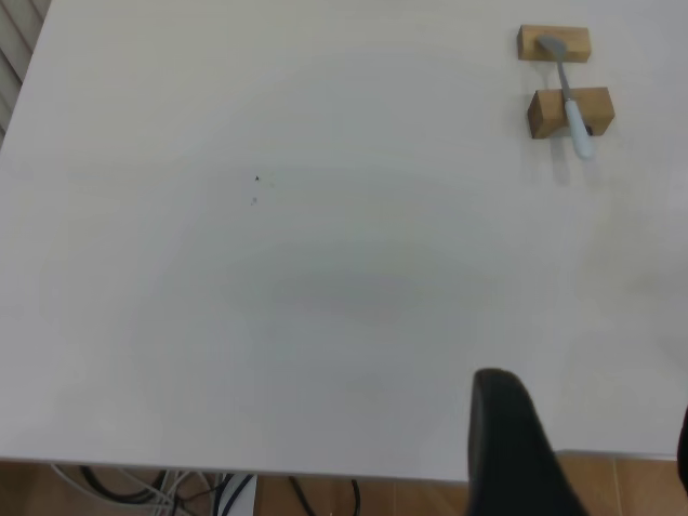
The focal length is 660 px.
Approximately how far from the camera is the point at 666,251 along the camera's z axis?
529mm

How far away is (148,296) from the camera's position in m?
0.512

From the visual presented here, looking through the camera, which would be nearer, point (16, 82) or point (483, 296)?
point (483, 296)

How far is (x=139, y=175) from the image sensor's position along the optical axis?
56.2 cm

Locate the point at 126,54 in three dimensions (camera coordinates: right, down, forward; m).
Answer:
(-0.201, -0.188, 0.621)

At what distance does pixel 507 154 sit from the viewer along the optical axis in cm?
57.1

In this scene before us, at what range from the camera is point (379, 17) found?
64.2 cm

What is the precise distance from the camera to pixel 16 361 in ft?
1.607

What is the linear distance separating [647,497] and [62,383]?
1.181 metres

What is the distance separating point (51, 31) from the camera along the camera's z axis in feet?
2.079

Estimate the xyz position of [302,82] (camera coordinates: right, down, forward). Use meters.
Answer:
(-0.038, -0.160, 0.607)

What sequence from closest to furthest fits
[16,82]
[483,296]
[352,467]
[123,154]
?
1. [352,467]
2. [483,296]
3. [123,154]
4. [16,82]

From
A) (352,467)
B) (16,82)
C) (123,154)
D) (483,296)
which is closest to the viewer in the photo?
(352,467)

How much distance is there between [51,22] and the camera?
0.640 m

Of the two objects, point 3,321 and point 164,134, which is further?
point 164,134

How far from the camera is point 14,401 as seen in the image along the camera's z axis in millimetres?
477

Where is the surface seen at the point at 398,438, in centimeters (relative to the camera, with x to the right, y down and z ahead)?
(3.8, 12.7, 46.3)

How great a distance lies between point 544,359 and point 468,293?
74 mm

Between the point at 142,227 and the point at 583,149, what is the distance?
356mm

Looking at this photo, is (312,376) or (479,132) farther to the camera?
(479,132)

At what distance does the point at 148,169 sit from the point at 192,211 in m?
0.057

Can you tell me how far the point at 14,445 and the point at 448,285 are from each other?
0.331 m

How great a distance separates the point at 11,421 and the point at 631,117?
0.554 m
